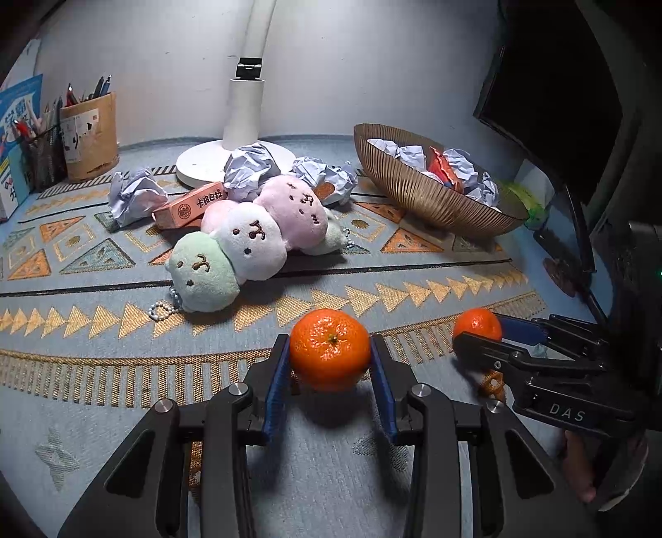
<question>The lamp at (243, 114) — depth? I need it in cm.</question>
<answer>26.3 cm</answer>
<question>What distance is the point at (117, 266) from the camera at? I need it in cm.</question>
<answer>15.0 cm</answer>
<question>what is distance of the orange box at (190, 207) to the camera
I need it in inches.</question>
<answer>6.9 in</answer>
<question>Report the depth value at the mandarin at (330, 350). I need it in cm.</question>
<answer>10.1 cm</answer>
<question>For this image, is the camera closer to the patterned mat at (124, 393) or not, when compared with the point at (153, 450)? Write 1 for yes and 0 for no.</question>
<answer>0</answer>
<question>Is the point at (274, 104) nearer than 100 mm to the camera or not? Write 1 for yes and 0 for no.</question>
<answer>0</answer>
